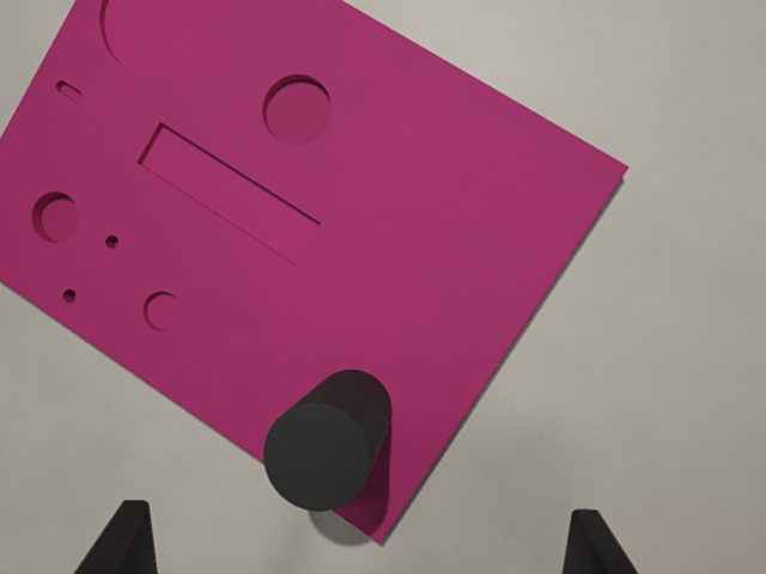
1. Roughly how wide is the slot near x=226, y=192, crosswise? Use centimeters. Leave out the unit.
2
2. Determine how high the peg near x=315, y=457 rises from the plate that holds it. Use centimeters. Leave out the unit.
6
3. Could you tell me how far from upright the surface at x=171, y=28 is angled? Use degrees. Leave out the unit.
90
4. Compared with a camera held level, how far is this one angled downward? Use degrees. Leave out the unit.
84
